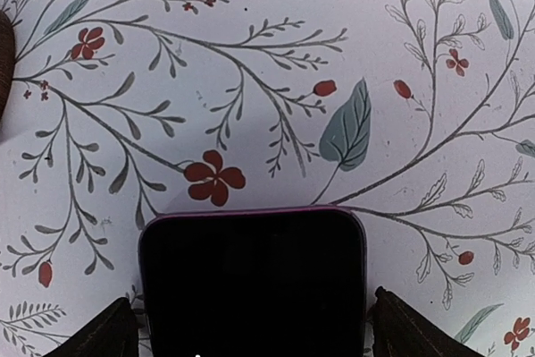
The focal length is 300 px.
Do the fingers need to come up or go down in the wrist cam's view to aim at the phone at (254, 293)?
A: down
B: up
B
